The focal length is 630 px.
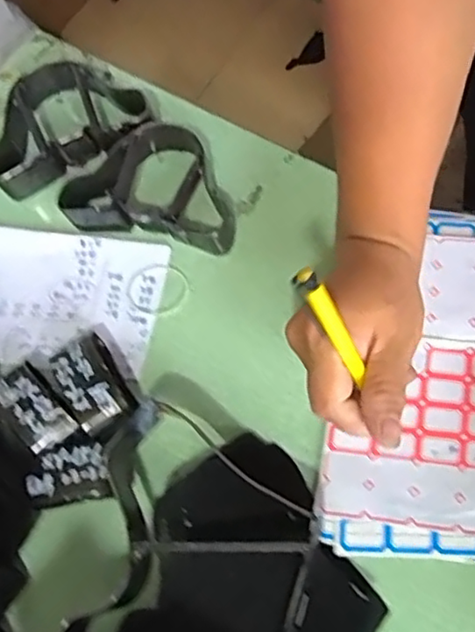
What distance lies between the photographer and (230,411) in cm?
42.3

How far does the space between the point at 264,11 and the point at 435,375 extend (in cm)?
137.7

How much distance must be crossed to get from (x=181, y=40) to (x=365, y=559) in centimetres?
144.7

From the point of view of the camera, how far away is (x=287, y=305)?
17.63 inches

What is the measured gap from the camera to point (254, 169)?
0.495m

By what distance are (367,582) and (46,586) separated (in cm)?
20.0

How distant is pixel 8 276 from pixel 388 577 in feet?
1.128

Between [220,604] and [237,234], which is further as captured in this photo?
[237,234]

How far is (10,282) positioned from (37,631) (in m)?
0.243

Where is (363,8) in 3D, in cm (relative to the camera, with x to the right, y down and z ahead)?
(6.5, -15.3, 32.1)

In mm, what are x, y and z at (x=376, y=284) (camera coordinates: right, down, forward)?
(77, -17, 338)

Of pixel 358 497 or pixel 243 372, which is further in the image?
pixel 243 372

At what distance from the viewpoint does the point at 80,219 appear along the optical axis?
492 mm

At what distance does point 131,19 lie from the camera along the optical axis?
5.247 ft

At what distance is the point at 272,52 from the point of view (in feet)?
4.940

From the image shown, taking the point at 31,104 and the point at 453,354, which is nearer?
the point at 453,354

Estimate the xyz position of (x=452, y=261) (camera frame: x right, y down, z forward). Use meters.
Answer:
(0.149, -0.037, 0.419)

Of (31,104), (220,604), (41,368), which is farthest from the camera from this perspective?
(31,104)

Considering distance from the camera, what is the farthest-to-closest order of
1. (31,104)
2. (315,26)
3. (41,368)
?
(315,26), (31,104), (41,368)

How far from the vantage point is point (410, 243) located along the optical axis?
1.156 ft

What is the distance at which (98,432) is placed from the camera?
16.59 inches

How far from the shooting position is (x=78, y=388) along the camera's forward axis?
16.55 inches

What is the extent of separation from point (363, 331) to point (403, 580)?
157mm
